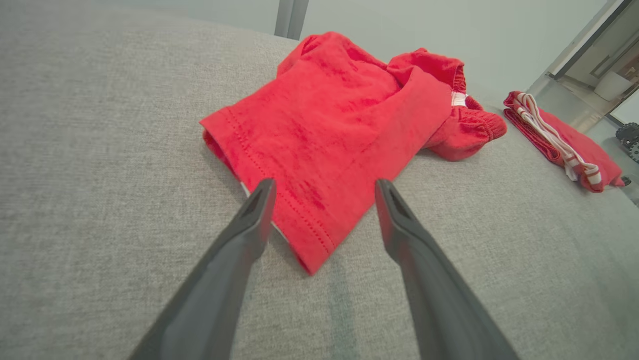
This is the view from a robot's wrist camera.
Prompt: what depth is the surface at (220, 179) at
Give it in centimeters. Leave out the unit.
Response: 13.8

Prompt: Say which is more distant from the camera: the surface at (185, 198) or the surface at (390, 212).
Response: surface at (185, 198)

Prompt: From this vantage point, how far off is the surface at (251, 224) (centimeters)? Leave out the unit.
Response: 8.3

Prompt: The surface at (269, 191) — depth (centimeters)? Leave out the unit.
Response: 10.0

